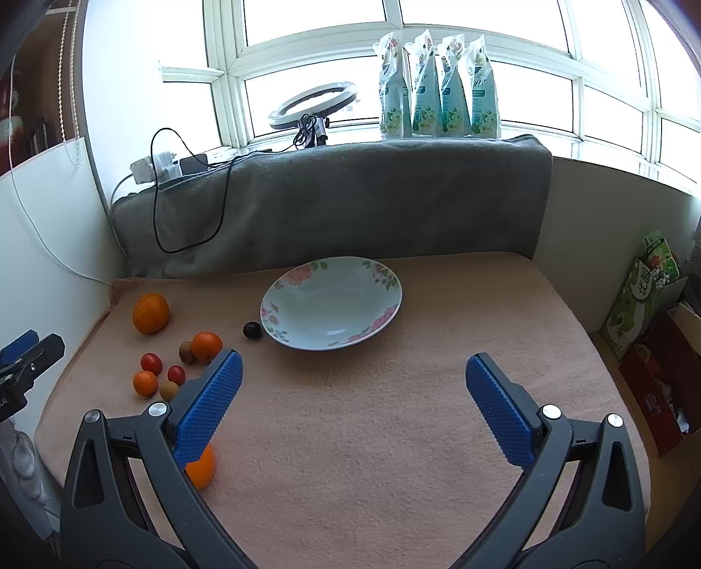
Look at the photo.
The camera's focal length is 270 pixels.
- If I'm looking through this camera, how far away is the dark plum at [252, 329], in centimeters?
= 32.5
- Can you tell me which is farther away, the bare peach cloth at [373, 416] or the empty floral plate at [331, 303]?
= empty floral plate
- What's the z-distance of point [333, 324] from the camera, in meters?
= 0.325
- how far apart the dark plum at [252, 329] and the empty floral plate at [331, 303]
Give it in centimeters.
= 11.1
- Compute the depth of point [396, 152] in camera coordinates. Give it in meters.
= 0.327
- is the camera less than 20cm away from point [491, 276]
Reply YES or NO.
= NO
